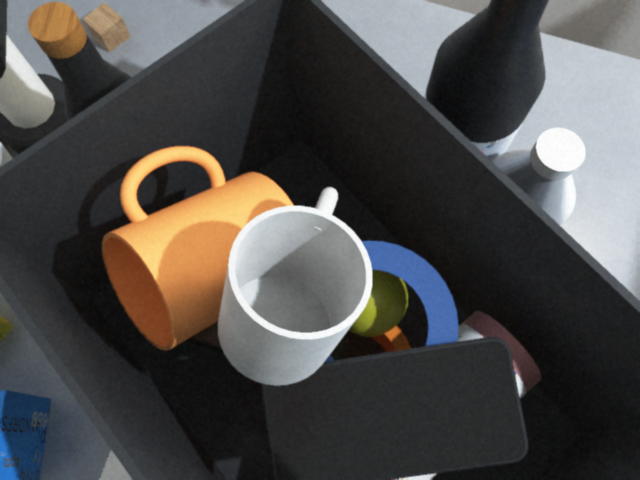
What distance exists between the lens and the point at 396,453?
380 mm

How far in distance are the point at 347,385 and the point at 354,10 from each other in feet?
1.44

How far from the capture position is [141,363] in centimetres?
53.2

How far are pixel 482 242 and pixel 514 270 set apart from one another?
2.9 centimetres

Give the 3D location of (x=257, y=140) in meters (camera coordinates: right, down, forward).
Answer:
(-0.056, -0.089, 0.544)

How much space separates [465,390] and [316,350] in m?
0.12

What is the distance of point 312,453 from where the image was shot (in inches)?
15.14

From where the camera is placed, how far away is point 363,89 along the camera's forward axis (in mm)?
417

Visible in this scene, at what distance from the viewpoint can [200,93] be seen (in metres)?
0.43

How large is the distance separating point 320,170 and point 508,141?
0.651 feet

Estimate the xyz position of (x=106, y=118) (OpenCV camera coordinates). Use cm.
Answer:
(-13.4, -7.6, 38.0)

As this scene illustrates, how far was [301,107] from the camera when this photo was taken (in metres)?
0.54

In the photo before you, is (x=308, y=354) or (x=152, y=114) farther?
(x=152, y=114)

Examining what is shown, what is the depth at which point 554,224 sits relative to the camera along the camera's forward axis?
342 millimetres

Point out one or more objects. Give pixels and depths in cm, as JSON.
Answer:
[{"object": "mug", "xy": [292, 291], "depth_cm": 39.1}]

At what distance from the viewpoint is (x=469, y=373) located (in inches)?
14.96

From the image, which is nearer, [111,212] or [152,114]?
[152,114]

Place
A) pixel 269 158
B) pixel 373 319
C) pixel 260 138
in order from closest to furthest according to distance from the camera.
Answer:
pixel 373 319, pixel 260 138, pixel 269 158
